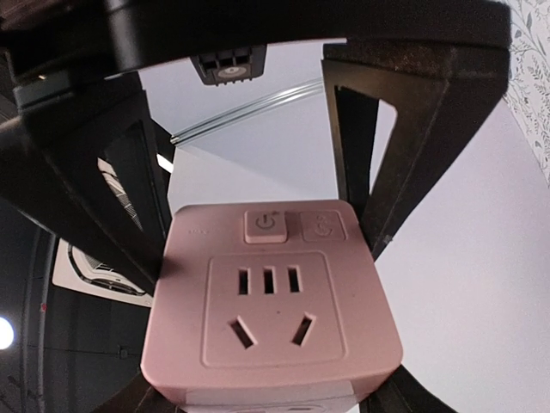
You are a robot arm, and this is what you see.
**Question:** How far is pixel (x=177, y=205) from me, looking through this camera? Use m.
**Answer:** About 0.805 meters.

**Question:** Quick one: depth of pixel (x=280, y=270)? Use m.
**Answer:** About 0.074 meters.

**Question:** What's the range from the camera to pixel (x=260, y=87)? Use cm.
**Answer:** About 75.6 centimeters.

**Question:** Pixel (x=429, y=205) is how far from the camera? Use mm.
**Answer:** About 513 millimeters.

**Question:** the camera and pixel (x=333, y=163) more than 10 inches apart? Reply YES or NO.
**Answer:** YES.

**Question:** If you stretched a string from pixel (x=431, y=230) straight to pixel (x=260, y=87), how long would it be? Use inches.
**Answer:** About 22.0 inches.

